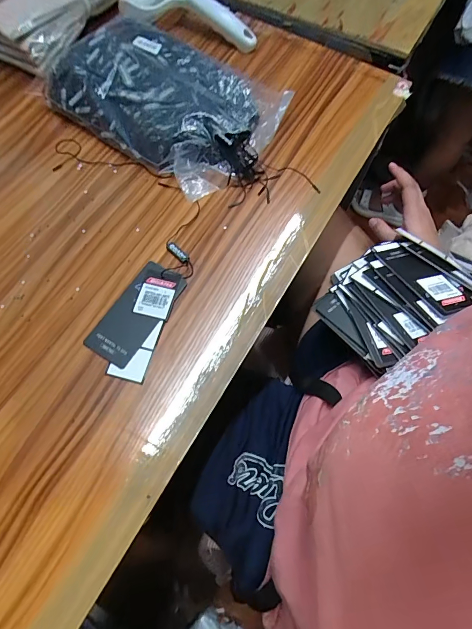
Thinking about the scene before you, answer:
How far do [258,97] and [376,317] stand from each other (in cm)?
30.4

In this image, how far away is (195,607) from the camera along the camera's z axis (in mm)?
997

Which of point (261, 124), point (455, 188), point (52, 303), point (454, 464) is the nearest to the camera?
point (454, 464)

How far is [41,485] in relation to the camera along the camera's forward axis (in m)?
0.296

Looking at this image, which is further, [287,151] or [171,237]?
[287,151]

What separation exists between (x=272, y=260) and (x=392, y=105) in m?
0.298

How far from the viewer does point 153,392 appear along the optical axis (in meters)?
0.328

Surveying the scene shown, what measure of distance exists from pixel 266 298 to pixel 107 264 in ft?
0.563

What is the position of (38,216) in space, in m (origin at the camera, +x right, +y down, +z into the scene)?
(-0.219, -0.109, 0.395)

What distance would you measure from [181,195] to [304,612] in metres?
0.402

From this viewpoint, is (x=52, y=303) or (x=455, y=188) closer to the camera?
(x=52, y=303)

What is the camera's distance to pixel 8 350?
33.7cm

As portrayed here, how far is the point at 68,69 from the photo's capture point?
41.0cm

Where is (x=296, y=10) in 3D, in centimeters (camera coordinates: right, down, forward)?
(9.0, -45.1, 52.7)

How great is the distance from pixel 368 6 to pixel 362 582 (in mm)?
715

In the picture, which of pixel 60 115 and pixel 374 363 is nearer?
pixel 374 363

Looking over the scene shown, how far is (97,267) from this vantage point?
1.227 feet

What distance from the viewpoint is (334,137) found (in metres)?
0.458

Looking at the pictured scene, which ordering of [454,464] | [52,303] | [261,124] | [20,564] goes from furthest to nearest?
[261,124]
[52,303]
[20,564]
[454,464]

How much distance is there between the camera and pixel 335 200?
1.360 ft

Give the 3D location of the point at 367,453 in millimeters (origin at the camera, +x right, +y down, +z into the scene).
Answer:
(73, 78, 199)

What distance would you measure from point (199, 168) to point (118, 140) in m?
0.104

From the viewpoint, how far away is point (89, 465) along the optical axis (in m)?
0.303
